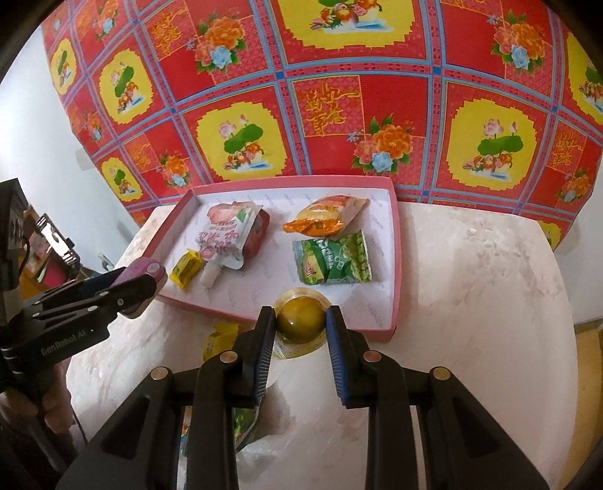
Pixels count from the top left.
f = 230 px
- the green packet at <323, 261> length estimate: 2.3 inches
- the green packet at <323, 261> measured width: 1.4 inches
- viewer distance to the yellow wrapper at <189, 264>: 9.1 inches
